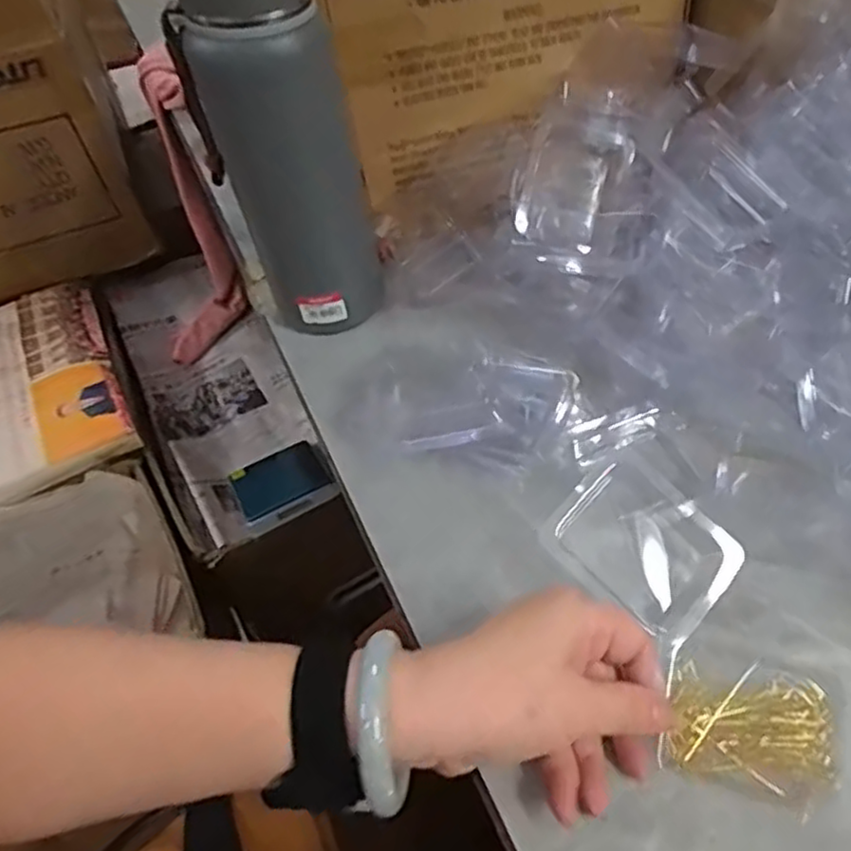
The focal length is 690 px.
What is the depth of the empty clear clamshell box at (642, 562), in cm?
39.2
